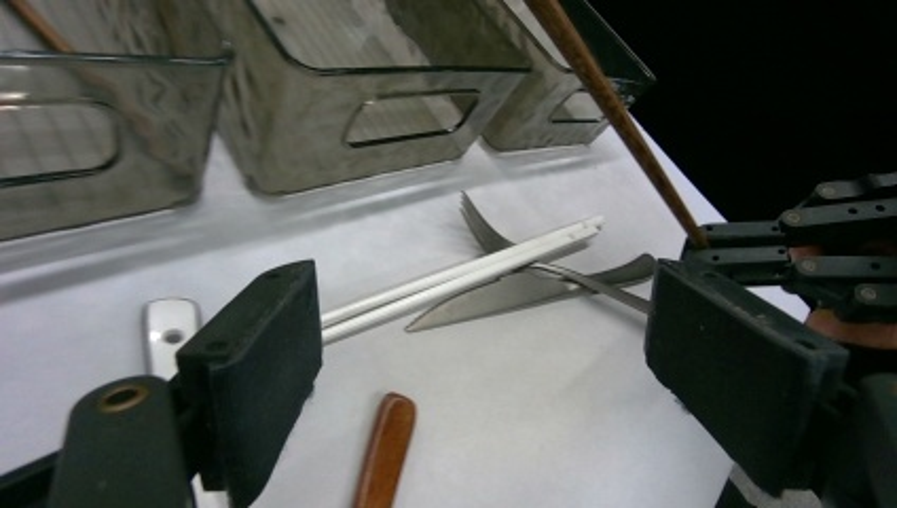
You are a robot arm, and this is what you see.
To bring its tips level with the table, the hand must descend 10.0 cm.
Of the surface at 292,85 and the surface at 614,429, the surface at 292,85 is higher.
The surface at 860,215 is 13.5 cm above the table.
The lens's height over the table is 17.8 cm.
